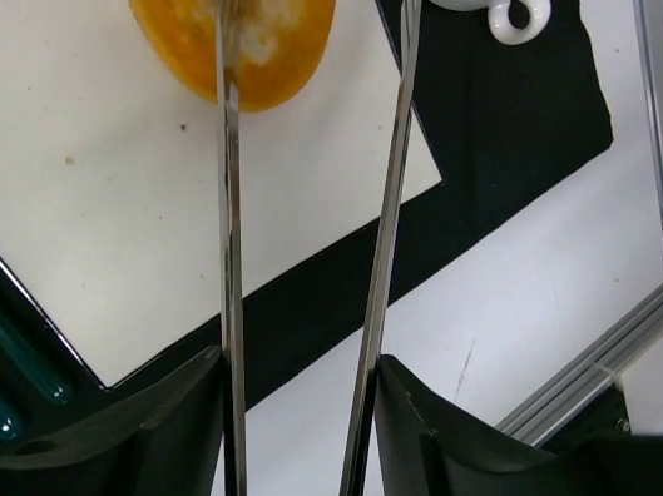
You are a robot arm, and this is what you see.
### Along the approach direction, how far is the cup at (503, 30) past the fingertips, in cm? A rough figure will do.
about 20 centimetres

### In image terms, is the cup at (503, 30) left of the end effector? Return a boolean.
false

